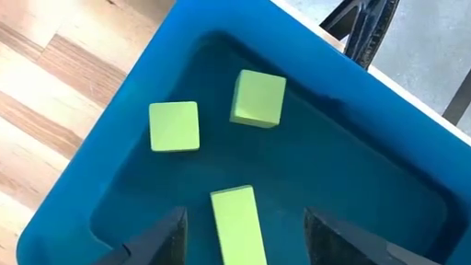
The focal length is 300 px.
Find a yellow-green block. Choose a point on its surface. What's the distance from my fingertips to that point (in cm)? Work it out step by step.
Where the fingertips would meet: at (248, 217), depth ~ 10.9 cm
Yellow-green block: at (234, 201), depth ~ 20.1 cm
Ahead = object depth - fingertip depth = 20.1 - 10.9 = 9.2 cm
Right of the fingertips ~ -0.1 cm
Down from the fingertips ~ 0.4 cm
Straight-line distance = sqrt(ahead**2 + right**2 + down**2) = sqrt(9.2**2 + (-0.1)**2 + 0.4**2) = 9.2 cm
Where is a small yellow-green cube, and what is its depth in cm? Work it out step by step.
Pixel: (174, 132)
Edge pixels: (172, 102), (175, 151)
Span in pixels = sqrt((175 - 172)**2 + (151 - 102)**2) = 49 px
Real span ~ 3.0 cm
Distance = focal length * real span / span in pixels = 300 * 3.0 / 49 = 18.4 cm
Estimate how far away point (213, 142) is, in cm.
21.8
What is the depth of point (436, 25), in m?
1.157
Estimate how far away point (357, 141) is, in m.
0.229
